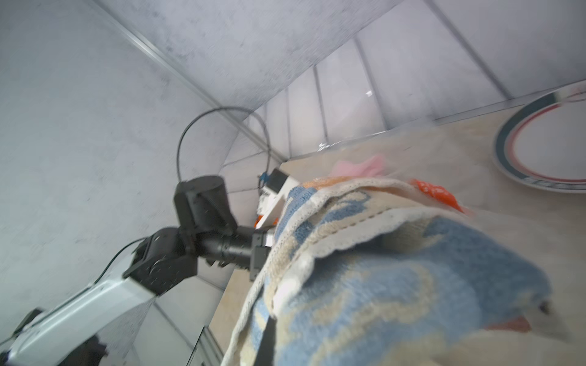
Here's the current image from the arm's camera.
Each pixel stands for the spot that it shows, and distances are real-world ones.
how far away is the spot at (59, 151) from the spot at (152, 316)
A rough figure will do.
0.54 metres
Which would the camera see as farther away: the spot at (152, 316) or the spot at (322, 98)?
The spot at (152, 316)
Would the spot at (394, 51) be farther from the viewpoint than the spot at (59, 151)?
Nope
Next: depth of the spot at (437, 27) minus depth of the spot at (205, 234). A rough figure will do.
0.06 metres
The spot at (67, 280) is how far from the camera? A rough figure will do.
0.57 metres
